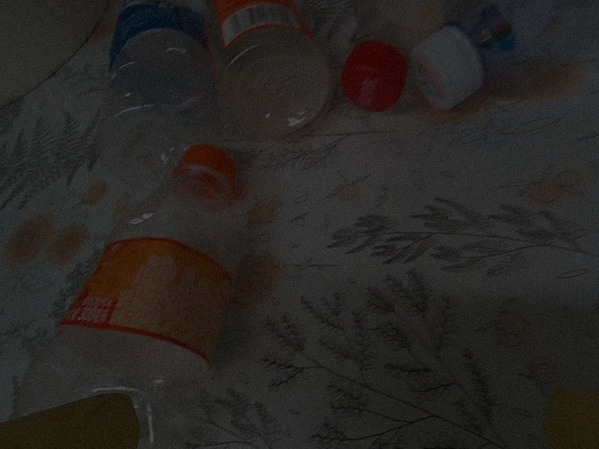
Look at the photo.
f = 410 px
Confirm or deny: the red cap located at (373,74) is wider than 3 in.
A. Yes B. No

B

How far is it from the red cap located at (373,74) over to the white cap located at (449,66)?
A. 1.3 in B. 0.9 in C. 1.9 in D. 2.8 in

A

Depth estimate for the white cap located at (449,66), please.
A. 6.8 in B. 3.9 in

A

